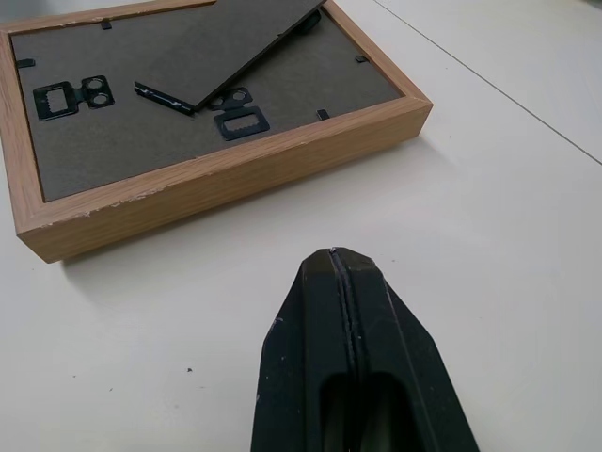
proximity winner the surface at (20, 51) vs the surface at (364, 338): the surface at (364, 338)
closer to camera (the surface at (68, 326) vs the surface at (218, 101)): the surface at (68, 326)
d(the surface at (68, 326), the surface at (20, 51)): 125 millimeters
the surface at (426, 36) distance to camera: 251 millimeters
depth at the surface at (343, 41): 194 millimeters
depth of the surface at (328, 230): 157 millimeters
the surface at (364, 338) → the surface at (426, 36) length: 253 millimeters
